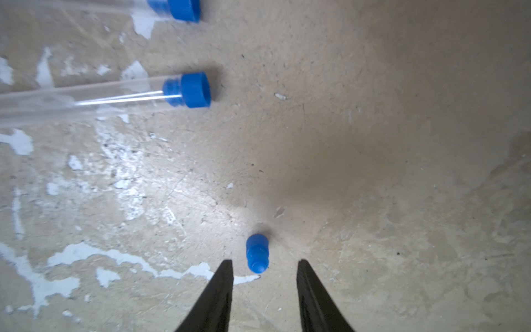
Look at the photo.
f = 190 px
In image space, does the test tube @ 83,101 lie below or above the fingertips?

Above

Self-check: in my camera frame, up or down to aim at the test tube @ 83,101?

Up

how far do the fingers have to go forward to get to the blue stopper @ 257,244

1.0 inches

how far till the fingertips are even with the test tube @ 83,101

1.6 inches

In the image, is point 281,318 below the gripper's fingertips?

Yes

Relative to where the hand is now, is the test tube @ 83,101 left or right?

Left

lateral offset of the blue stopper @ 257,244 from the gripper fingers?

Left by 0.2 inches

